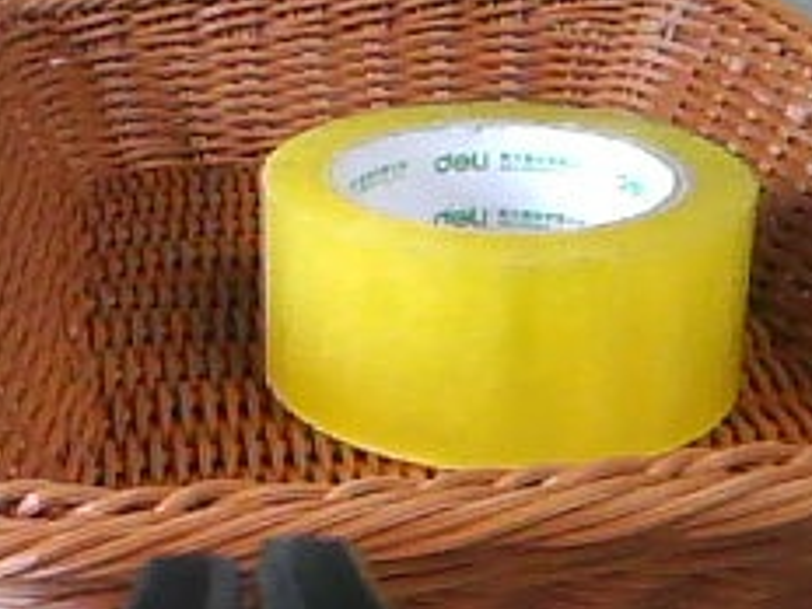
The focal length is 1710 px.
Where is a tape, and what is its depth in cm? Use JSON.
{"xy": [505, 285], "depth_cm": 34.0}
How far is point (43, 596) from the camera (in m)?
0.24
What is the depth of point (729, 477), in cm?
24.0
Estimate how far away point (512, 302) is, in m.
0.34
